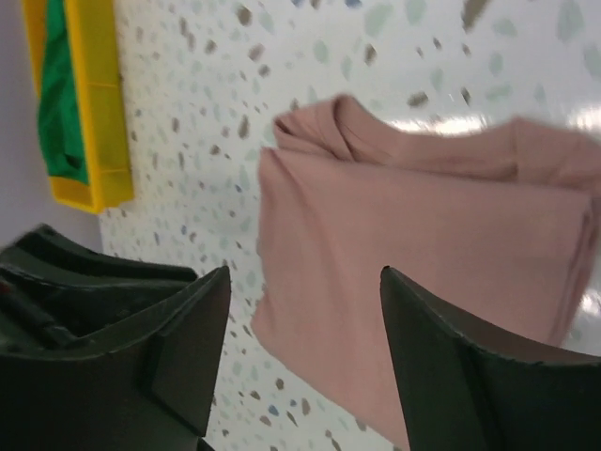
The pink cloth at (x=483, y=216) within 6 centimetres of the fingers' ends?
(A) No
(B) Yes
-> A
